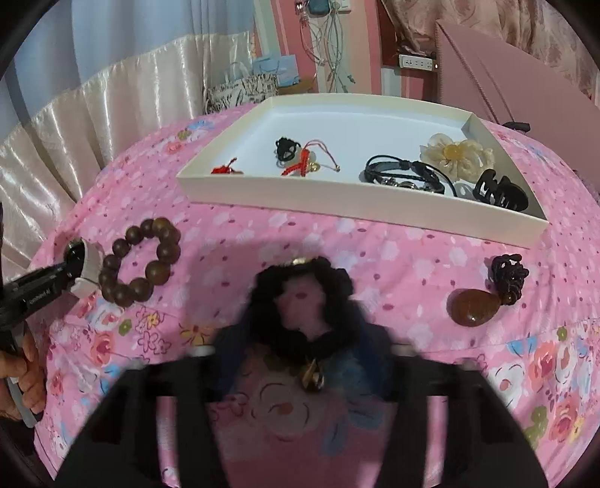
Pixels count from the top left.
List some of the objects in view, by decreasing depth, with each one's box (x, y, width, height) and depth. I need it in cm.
1. light blue paper bag: [253, 55, 47, 32]; 77.1 cm
2. white shallow box: [177, 94, 371, 153]; 24.0 cm
3. black hair tie: [275, 137, 26, 25]; 22.6 cm
4. black cord bracelet: [364, 155, 94, 42]; 19.7 cm
5. red string bracelet: [282, 139, 58, 38]; 18.6 cm
6. beige flower hair tie: [420, 133, 75, 51]; 16.8 cm
7. brown wooden bead bracelet: [98, 217, 83, 91]; 14.5 cm
8. brown stone pendant: [448, 289, 53, 38]; 10.5 cm
9. brown stone pendant: [298, 359, 26, 33]; 9.7 cm

